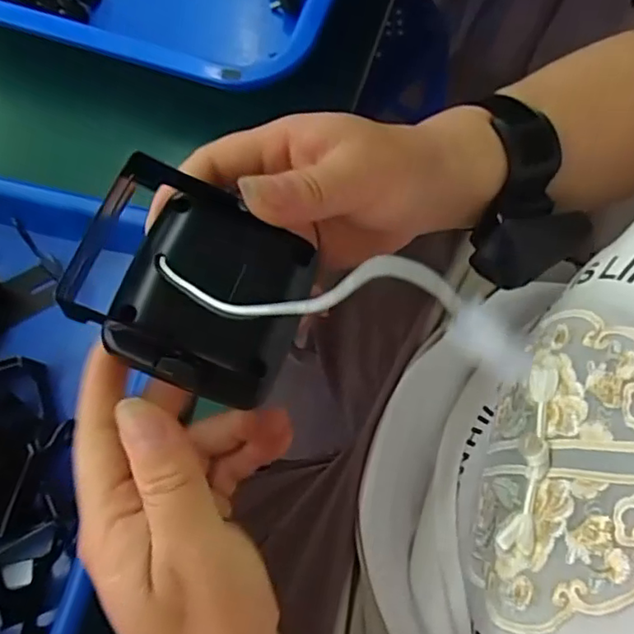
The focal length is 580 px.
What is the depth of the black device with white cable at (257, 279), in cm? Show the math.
Edge pixels: (96, 214), (521, 381)
Actual size ~ 15.5 cm
Apparent size = sqrt((521 - 96)**2 + (381 - 214)**2) = 457 px
Distance = focal length * actual size / apparent size = 580 * 15.5 / 457 = 19.7 cm
